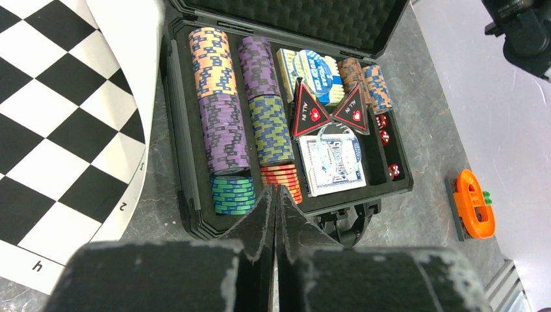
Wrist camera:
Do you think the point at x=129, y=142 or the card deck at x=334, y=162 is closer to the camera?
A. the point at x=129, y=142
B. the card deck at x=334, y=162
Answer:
A. the point at x=129, y=142
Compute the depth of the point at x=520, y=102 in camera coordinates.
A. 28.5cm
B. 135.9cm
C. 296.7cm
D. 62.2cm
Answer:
D. 62.2cm
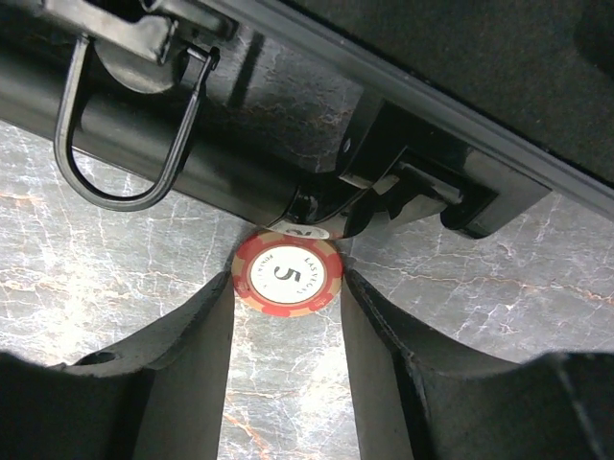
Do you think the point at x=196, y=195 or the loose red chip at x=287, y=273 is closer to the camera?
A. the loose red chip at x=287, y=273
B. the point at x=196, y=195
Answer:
B. the point at x=196, y=195
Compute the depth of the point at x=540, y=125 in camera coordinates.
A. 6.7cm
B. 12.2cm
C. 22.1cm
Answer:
A. 6.7cm
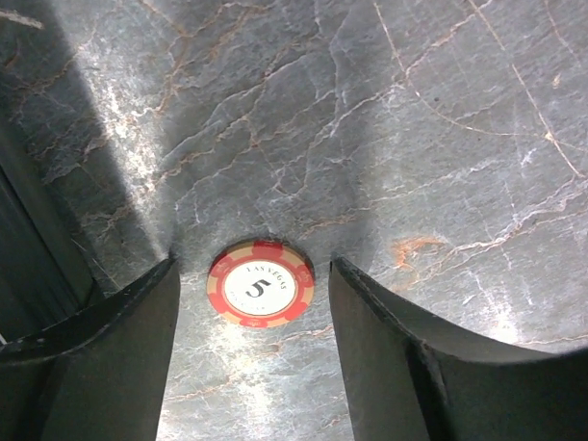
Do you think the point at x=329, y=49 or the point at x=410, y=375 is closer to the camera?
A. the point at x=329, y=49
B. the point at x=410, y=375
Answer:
B. the point at x=410, y=375
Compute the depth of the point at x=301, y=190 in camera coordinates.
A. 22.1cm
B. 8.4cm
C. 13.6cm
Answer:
C. 13.6cm
